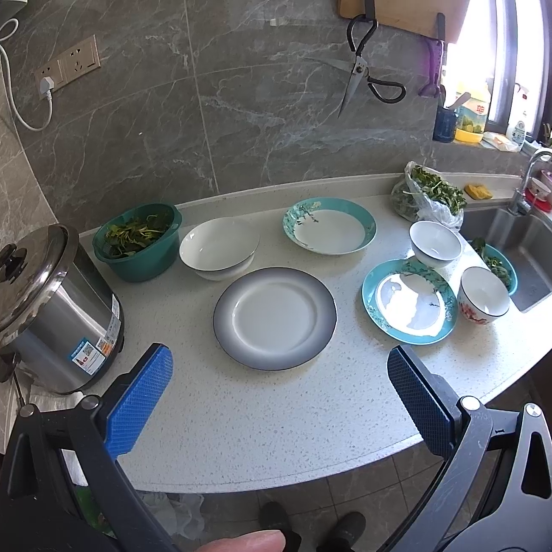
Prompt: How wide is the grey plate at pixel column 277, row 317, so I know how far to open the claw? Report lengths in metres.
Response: ~0.247 metres

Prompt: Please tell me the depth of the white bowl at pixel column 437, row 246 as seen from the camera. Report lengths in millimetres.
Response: ~578 millimetres

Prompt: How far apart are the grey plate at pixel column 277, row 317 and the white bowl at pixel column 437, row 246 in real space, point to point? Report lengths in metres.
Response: ~0.435 metres

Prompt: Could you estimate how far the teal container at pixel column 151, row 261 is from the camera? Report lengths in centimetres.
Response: ~55.6 centimetres

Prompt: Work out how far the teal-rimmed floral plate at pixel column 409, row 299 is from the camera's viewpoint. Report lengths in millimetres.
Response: ~517 millimetres

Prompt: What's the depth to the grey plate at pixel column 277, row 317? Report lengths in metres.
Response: ~0.528 metres

